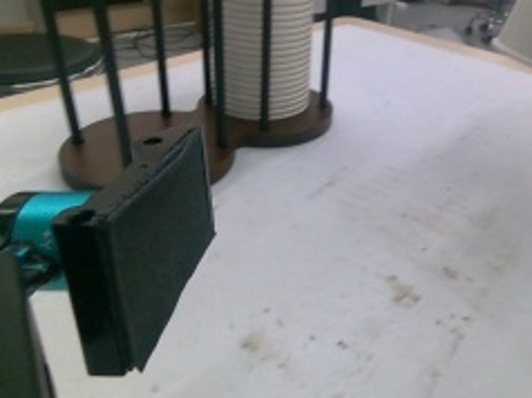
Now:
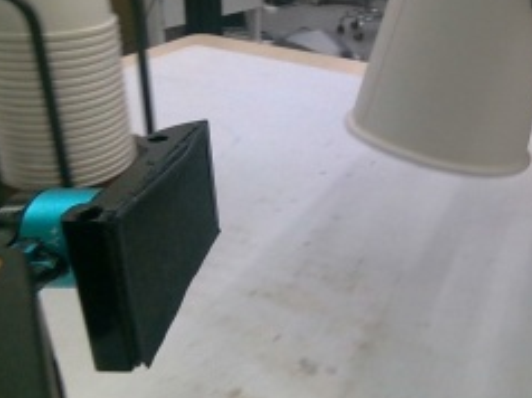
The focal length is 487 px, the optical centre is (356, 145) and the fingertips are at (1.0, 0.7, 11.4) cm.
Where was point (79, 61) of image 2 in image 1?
[288, 17]
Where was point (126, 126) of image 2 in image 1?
[307, 76]
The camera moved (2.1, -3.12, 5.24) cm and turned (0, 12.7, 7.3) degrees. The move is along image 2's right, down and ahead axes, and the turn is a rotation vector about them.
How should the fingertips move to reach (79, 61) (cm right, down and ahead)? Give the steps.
In image 1: (288, 17)
Lens distortion: small
Corrected for the turn = (288, 17) rotated by (0, -12.7, -7.3) degrees = (156, 26)
Disparity in x = 156 - 79 = 77 px
Pixels from centre = 156 - 356 = -200 px
Depth = (focal length * move right - pixels from centre * move ahead) / disparity = (487 * 2.1 - (-200) * 5.24) / 77 = (1022.7 - (-1048)) / 77 = 2070.7 / 77 = 26.9 cm
Right of the camera = (x - centre x) * depth / focal length = (79 - 356) * 26.9 / 487 = -15.3 cm
Down from the camera = (y - centre y) * depth / focal length = (61 - 145) * 26.9 / 487 = -4.6 cm
Offset = (right, down, depth) - fingertips = (-15.3, -4.6, 26.9) - (1.0, 0.7, 11.4) = (-16.3, -5.3, 15.5) cm
Would the fingertips close on that exact spot? no
